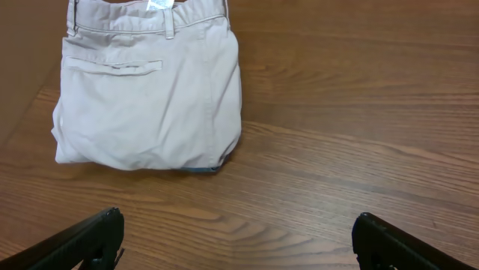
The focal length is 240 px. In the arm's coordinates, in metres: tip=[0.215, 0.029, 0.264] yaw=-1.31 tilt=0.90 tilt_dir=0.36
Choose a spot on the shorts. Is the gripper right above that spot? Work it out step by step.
Shorts: at (147, 112)
Where the gripper would land: (260, 241)
Error right in the picture: about -0.142 m
Error up in the picture: about 0.152 m
Picture right, in the arm's axes = (cos(yaw), sin(yaw)) = (cos(-1.31), sin(-1.31)) = (0.258, -0.966)
Picture up, in the arm's axes = (-sin(yaw), cos(yaw)) = (0.966, 0.258)
Move = error right * picture right + error up * picture up = -0.142 * (0.258, -0.966) + 0.152 * (0.966, 0.258) = (0.110, 0.176) m
New position = tip + move = (0.215, 0.029) + (0.110, 0.176) = (0.325, 0.205) m
Length of the move = sqrt(0.110^2 + 0.176^2) = 0.208 m
Lined up (within 0.02 m)? 0.208 >= 0.02, so no
